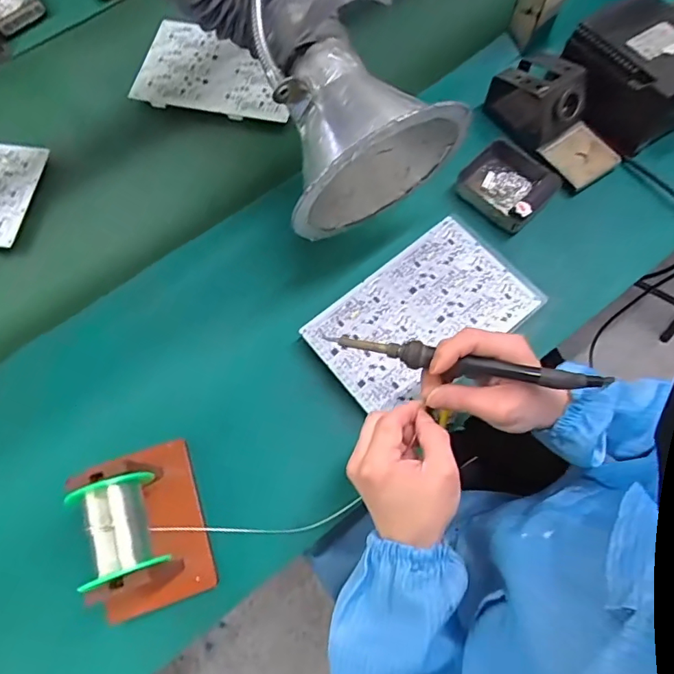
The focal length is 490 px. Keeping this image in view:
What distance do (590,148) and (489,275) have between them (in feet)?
0.68

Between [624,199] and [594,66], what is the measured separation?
144mm

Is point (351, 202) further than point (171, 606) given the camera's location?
Yes

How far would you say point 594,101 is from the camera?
52.0 cm

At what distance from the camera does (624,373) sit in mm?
1164

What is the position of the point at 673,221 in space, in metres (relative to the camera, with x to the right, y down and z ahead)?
(0.367, -0.126, 0.530)

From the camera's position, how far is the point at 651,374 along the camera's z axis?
1.16 m

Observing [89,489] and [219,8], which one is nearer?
[89,489]

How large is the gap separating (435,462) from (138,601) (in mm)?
293

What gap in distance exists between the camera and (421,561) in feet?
1.11

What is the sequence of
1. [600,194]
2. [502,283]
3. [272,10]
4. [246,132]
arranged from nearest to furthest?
[272,10]
[502,283]
[600,194]
[246,132]

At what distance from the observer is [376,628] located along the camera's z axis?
334mm

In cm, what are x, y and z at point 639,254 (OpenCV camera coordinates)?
(33.3, -9.1, 53.6)

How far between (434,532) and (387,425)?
82 millimetres

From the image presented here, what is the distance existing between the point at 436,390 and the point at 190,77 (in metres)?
0.52

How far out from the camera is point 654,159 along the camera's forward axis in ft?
1.83

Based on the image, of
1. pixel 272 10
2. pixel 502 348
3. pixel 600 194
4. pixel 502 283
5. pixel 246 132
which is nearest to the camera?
pixel 502 348

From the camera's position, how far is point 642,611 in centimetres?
20.5

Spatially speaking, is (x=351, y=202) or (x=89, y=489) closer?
(x=89, y=489)

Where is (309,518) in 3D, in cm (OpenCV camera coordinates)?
(-2.6, 17.1, 45.8)

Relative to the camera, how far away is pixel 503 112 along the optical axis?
22.84 inches

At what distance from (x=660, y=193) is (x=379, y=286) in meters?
0.34

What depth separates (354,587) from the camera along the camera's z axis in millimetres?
359
